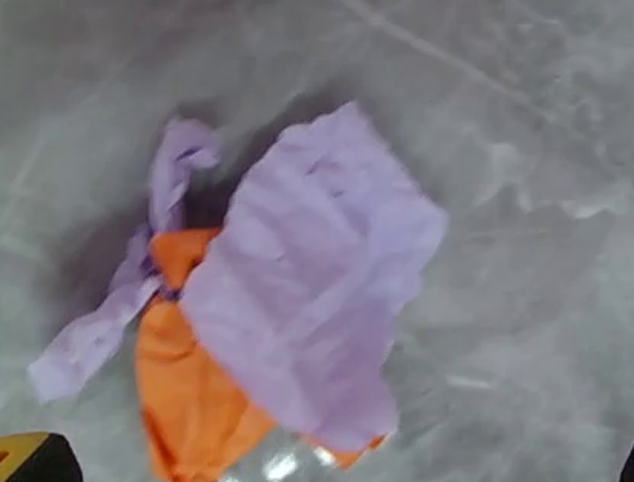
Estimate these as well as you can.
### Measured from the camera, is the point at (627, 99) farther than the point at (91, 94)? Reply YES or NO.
YES

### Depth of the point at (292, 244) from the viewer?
182 mm

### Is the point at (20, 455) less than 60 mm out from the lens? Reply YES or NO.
NO

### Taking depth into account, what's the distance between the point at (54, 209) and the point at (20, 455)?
110 mm

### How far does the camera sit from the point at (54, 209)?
180 mm

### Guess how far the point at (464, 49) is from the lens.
201 mm

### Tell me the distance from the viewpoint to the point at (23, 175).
177 mm

